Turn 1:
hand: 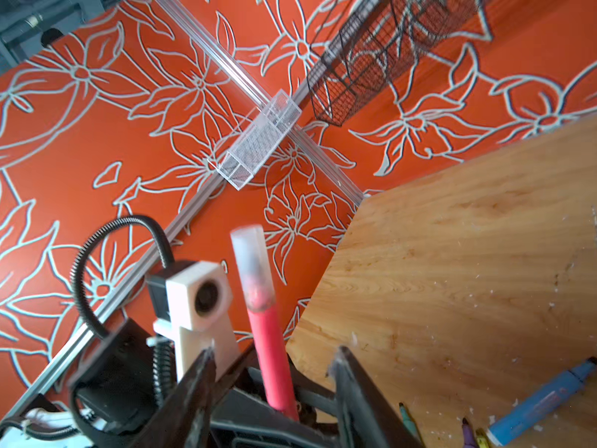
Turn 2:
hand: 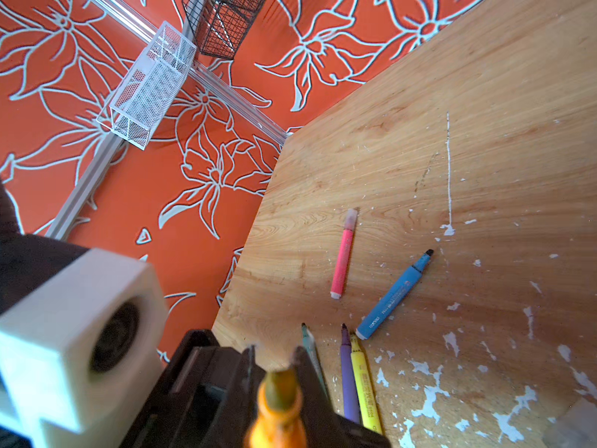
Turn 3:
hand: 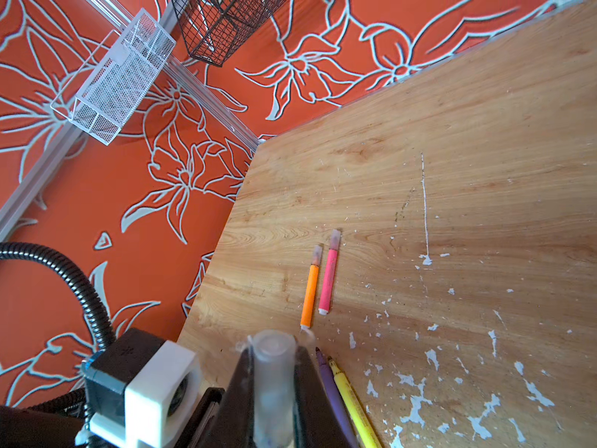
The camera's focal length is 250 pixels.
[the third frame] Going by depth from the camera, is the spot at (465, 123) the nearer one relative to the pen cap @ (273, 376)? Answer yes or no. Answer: No.
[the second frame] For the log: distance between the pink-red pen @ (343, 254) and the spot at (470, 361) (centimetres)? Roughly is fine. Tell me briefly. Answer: The distance is about 19 cm.
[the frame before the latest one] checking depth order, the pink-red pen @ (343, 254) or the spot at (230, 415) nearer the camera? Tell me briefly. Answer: The spot at (230, 415) is the nearer one.
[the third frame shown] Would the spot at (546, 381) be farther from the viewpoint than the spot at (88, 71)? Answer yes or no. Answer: No.
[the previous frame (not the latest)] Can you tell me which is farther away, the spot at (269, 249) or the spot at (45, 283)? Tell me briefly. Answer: The spot at (269, 249), by depth.
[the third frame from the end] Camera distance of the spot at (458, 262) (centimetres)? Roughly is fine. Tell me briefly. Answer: Around 46 cm.
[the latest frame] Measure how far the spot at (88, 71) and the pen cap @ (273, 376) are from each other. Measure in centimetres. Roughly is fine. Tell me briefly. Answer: I'd say 78 cm.
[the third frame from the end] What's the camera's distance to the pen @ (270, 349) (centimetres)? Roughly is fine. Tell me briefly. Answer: Maybe 12 cm.
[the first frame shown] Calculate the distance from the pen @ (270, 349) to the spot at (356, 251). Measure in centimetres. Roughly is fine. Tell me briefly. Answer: roughly 63 cm
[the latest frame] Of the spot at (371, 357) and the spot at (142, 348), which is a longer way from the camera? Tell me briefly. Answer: The spot at (371, 357) is further.
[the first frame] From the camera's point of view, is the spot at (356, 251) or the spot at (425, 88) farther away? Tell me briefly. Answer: The spot at (356, 251) is further away.
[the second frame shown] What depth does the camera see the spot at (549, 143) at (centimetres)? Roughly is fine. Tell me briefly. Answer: Looks like 25 cm.
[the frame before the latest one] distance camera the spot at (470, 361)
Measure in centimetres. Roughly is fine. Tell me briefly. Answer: Maybe 23 cm.
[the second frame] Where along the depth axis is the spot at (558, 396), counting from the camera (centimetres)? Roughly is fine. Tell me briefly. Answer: About 19 cm.
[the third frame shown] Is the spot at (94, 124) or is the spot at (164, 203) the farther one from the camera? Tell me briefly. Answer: The spot at (164, 203), by depth.
